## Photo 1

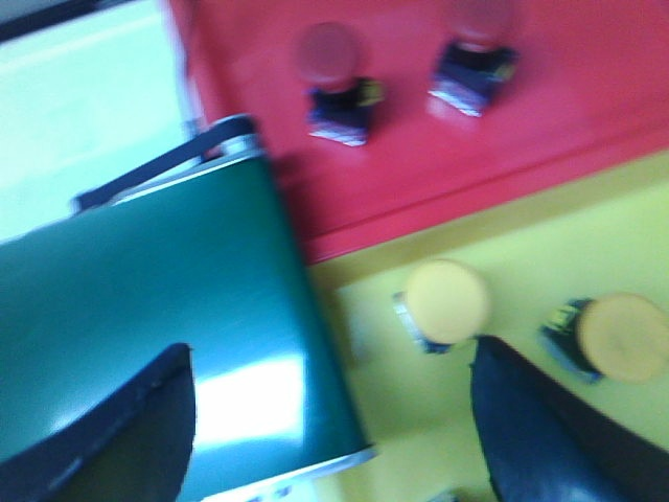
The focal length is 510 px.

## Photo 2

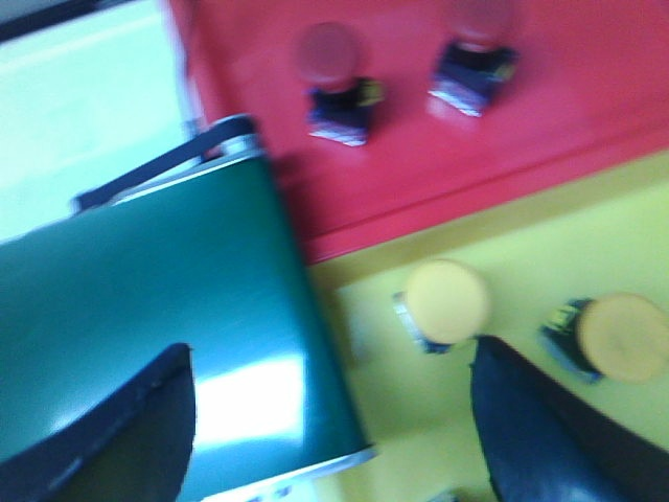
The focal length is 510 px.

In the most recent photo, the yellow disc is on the right.
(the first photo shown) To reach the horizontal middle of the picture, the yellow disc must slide left.
